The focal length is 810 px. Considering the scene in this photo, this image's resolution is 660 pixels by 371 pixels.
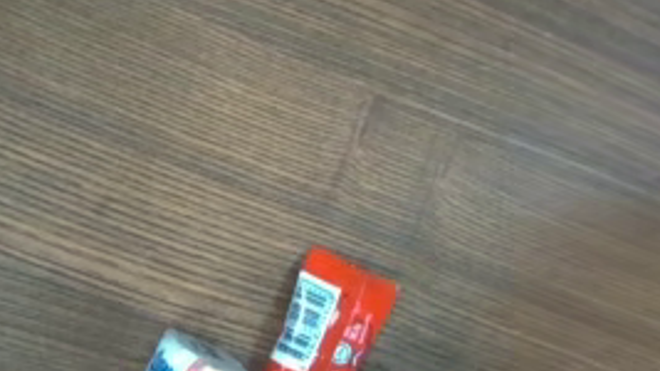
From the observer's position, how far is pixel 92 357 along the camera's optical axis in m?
0.264

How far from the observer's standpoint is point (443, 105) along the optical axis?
1.012 feet

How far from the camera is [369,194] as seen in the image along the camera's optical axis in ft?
0.981

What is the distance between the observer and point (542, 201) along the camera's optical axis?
0.325m

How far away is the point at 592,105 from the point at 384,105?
87 millimetres

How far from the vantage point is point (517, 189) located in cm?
32.1

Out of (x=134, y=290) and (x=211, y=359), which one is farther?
(x=134, y=290)

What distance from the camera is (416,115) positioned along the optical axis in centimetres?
30.4

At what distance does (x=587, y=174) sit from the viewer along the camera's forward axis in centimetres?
33.2

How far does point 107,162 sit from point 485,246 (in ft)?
0.478

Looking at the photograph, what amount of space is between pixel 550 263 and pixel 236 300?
0.125 metres

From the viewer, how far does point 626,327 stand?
1.118 ft

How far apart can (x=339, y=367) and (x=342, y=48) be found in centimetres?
11.3

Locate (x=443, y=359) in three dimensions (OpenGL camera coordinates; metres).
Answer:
(0.041, -0.065, -0.312)

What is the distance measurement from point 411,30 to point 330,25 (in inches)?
1.25

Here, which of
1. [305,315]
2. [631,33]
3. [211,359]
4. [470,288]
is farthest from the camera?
[631,33]

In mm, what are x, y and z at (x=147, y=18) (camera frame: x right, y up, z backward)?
(-63, 57, -267)

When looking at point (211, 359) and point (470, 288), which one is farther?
point (470, 288)

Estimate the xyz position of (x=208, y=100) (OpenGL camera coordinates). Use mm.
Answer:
(-43, 30, -276)

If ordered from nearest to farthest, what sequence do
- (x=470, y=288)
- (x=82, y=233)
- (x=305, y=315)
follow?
(x=82, y=233), (x=305, y=315), (x=470, y=288)

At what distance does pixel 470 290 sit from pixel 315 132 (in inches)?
3.38

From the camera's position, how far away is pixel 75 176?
10.23 inches

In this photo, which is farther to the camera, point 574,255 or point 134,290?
point 574,255
